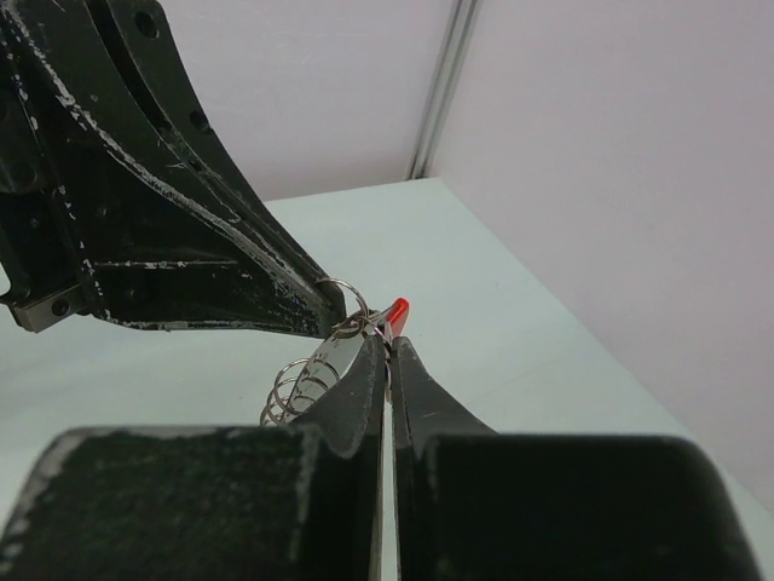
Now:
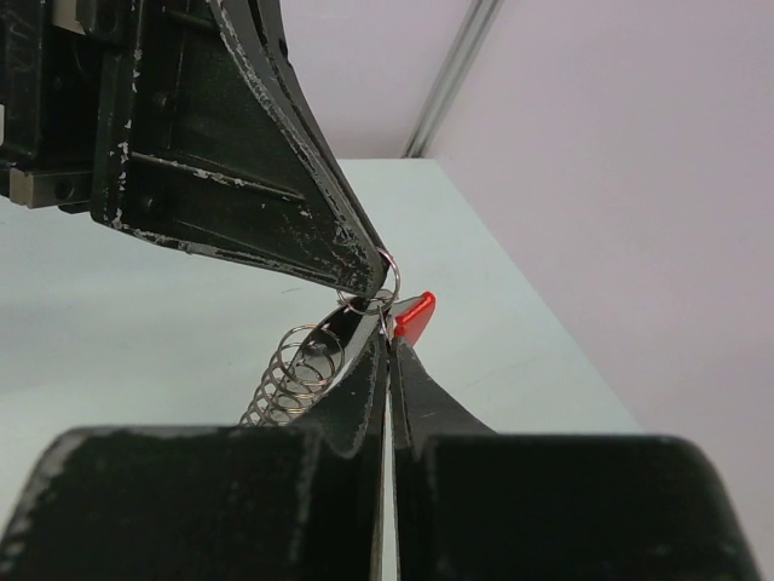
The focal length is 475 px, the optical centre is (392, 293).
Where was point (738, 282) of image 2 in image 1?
[752, 256]
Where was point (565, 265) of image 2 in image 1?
[576, 263]
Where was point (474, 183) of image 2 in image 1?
[478, 194]
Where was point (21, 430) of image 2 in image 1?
hidden
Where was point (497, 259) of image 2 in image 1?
[508, 266]
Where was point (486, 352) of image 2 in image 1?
[502, 360]
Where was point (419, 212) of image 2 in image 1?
[424, 230]
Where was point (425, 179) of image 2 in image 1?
[429, 197]
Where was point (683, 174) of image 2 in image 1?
[678, 154]
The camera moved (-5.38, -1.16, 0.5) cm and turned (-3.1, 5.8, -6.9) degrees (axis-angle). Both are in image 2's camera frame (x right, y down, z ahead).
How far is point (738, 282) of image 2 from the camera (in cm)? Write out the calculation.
In image 1: (752, 256)
Lens distortion: small
Without the rotation = (752, 256) rotated by (3.1, -5.8, 6.9) degrees = (686, 271)
Disparity in x = 686 - 738 = -52 px
Pixels from centre = 686 - 392 = 294 px
Depth = (focal length * move right - pixels from centre * move ahead) / disparity = (475 * (-5.38) - 294 * 0.5) / (-52) = (-2555.5 - 147) / (-52) = -2702.5 / (-52) = 52.0 cm
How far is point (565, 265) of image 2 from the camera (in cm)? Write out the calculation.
In image 1: (576, 263)
Lens distortion: small
Without the rotation = (576, 263) rotated by (3.1, -5.8, 6.9) degrees = (527, 257)
Disparity in x = 527 - 565 = -38 px
Pixels from centre = 527 - 392 = 135 px
Depth = (focal length * move right - pixels from centre * move ahead) / disparity = (475 * (-5.38) - 135 * 0.5) / (-38) = (-2555.5 - 67.5) / (-38) = -2623 / (-38) = 69.0 cm
